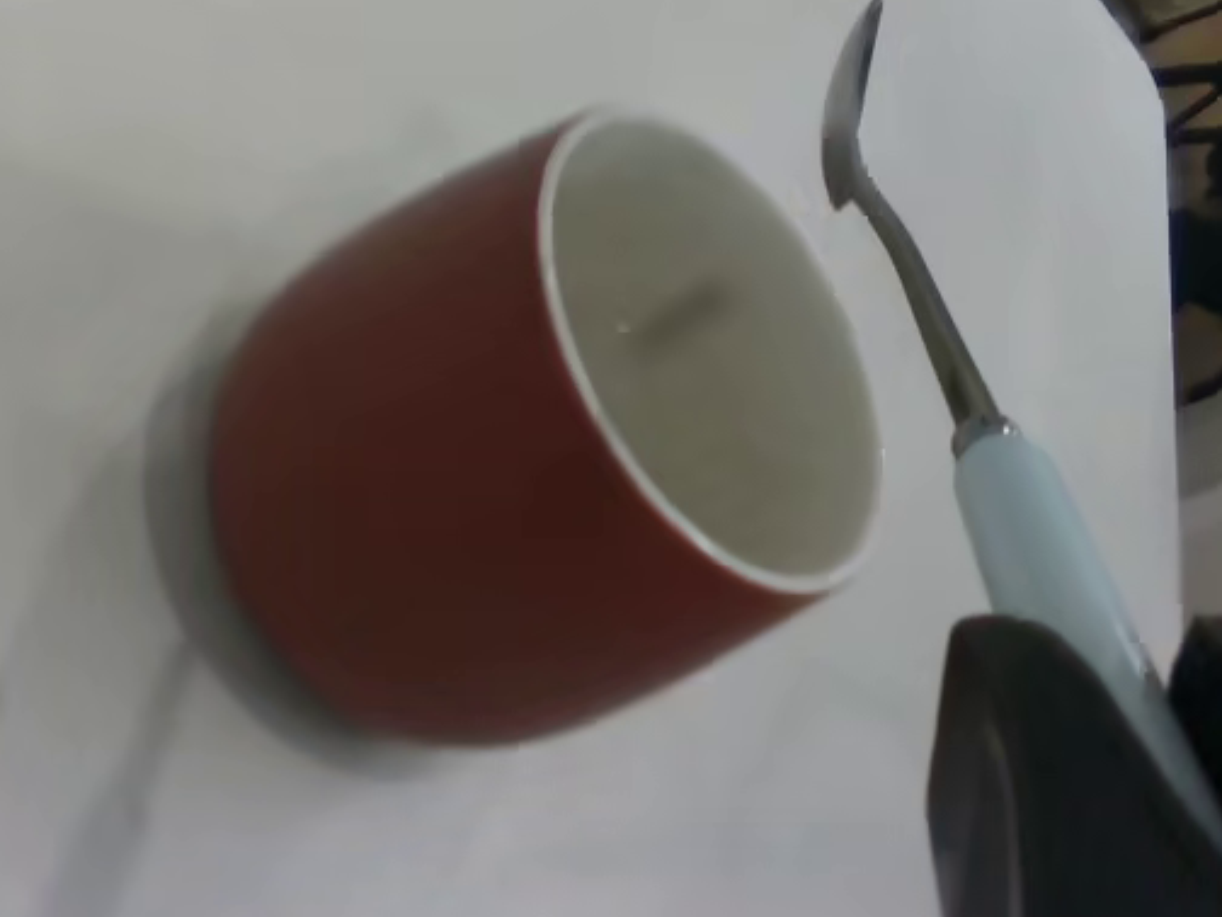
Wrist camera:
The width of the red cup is 11 centimetres.
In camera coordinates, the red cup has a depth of 20 centimetres.
